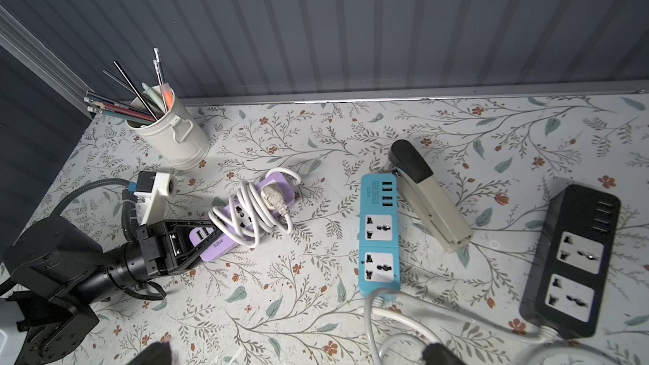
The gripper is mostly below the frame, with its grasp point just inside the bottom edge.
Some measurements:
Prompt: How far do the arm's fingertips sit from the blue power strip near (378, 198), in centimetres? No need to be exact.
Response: 29 centimetres

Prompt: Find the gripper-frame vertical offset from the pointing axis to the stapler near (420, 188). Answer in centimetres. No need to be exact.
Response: down: 4 centimetres

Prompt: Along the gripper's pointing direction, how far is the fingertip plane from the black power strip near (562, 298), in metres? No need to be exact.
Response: 0.14 metres

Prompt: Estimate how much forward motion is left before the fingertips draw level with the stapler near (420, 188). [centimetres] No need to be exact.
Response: 25 centimetres

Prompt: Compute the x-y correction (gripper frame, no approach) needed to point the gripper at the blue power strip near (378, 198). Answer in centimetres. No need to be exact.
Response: right: 11 centimetres; down: 6 centimetres

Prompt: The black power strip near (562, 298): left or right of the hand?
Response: right

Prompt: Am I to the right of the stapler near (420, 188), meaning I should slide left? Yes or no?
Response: no

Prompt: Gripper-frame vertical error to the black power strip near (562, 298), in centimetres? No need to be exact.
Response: down: 11 centimetres

